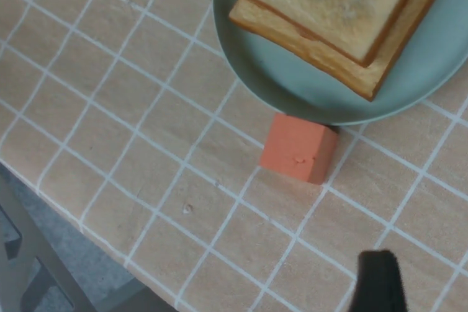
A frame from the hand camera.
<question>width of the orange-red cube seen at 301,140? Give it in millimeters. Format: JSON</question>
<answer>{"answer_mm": 43}</answer>
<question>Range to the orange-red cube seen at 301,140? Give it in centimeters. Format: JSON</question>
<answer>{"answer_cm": 34.1}</answer>
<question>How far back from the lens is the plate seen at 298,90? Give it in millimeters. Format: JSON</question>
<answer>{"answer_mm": 382}</answer>
